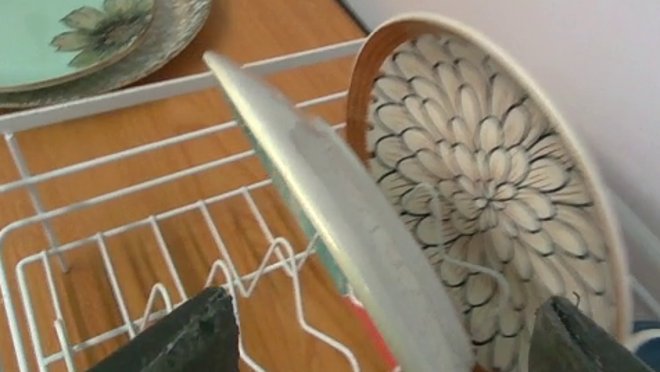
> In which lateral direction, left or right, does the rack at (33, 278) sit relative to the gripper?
left
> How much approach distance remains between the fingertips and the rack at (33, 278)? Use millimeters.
approx. 165 mm
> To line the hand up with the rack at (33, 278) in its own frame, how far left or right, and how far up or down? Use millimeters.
left 208 mm and down 150 mm
